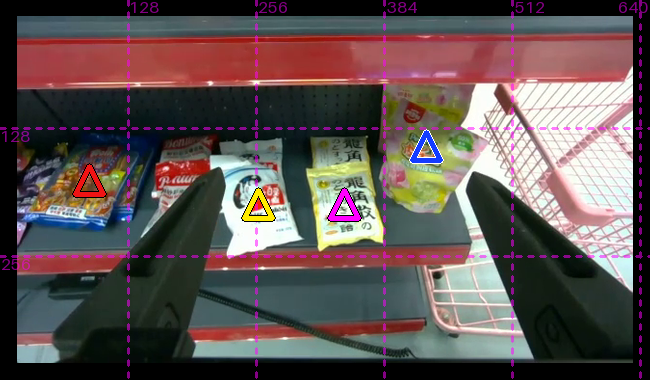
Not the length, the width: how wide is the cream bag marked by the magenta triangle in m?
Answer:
0.124 meters
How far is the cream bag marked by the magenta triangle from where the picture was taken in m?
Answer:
0.617 meters
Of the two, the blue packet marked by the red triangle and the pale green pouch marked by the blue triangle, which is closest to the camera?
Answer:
The pale green pouch
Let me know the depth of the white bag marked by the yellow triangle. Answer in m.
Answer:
0.583 meters
